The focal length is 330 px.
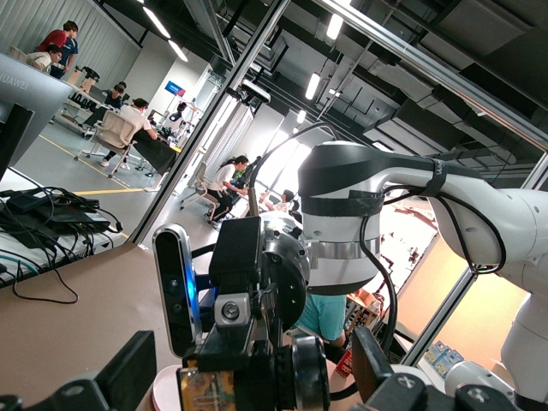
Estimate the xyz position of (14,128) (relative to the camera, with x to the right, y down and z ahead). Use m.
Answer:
(-0.621, -0.192, 0.778)

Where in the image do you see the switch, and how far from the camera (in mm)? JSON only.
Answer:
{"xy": [210, 390], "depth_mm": 158}

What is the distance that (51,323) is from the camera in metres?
0.684

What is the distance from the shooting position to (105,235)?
3.956 ft

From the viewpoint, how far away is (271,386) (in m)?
0.166

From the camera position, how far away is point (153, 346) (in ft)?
0.493

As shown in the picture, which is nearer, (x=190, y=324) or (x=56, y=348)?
(x=190, y=324)

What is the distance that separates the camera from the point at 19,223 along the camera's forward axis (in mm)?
883

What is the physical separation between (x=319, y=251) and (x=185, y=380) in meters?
0.263

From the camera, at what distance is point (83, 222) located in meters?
1.113

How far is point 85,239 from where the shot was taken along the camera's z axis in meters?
1.085

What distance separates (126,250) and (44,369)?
654 mm

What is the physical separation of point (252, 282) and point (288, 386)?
0.058 m

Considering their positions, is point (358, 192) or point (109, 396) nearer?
point (109, 396)

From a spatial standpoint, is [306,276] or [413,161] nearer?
[306,276]

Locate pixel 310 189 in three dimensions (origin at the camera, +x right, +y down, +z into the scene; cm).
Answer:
(4.1, -2.4, 40.8)

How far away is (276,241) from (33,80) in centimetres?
88.2

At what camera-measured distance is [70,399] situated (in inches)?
3.87
